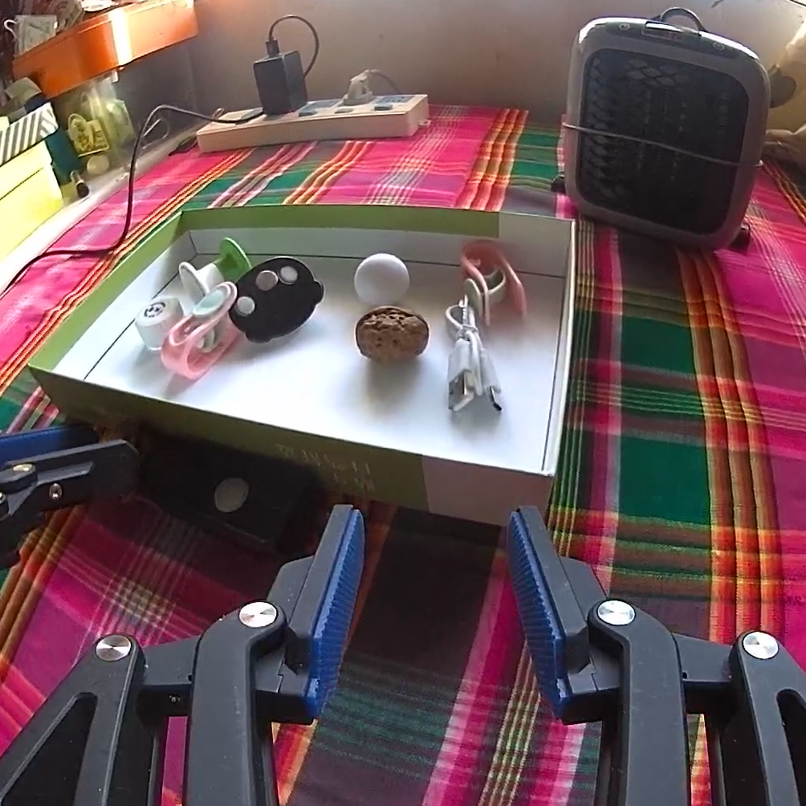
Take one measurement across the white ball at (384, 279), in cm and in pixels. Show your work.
Actual size ≈ 2.6 cm
Edges: (353, 279), (409, 279)
Size in the image = 409 − 353 = 56 px
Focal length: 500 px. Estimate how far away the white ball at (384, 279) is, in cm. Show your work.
Depth = focal length × actual size / size in the image = 500 × 2.6 / 56 = 23.2 cm
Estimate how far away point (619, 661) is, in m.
0.068
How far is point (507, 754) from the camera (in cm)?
11.0
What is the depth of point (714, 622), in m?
0.127
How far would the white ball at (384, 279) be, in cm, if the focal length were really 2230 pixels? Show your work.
Depth = focal length × actual size / size in the image = 2230 × 2.6 / 56 = 103.5 cm
